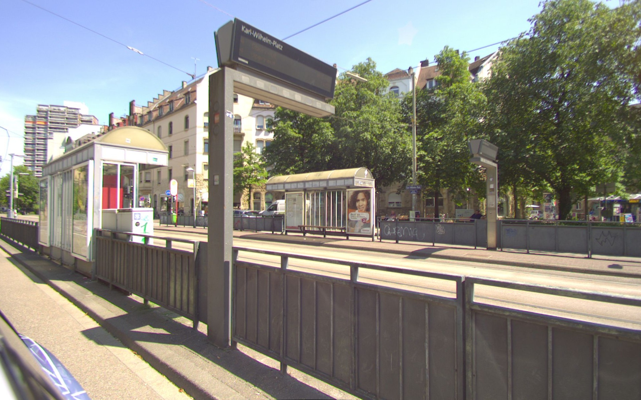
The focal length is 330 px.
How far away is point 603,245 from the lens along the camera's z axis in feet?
28.6

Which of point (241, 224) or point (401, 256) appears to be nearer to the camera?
point (401, 256)

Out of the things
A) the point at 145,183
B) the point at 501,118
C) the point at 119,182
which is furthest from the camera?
the point at 145,183

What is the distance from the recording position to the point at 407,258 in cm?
1000

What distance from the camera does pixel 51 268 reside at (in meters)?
7.67

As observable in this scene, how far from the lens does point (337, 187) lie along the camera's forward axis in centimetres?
1303

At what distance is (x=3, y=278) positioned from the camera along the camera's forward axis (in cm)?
714

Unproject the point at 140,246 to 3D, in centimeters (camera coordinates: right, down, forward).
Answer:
(-245, 65, 466)

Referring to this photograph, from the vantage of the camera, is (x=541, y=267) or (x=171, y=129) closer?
(x=541, y=267)

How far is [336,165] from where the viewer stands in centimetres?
2669

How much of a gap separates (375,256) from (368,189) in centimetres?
376

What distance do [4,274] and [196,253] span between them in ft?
15.5

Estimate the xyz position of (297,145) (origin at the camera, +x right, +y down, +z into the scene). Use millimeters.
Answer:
(-1544, -4566, 29501)

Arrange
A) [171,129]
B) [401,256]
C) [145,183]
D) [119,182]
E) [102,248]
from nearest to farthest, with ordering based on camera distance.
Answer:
[102,248] < [119,182] < [401,256] < [171,129] < [145,183]

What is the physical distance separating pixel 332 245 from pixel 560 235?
698cm

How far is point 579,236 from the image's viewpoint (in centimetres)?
904

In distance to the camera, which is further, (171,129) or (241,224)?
(171,129)

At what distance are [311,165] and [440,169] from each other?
991 centimetres

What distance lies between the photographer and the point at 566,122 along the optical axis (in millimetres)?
16648

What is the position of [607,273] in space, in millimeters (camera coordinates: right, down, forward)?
(6313, 1563, 7193)

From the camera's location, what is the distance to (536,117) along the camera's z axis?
691 inches

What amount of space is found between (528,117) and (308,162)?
17048mm

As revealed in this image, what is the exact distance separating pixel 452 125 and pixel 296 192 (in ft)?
37.2
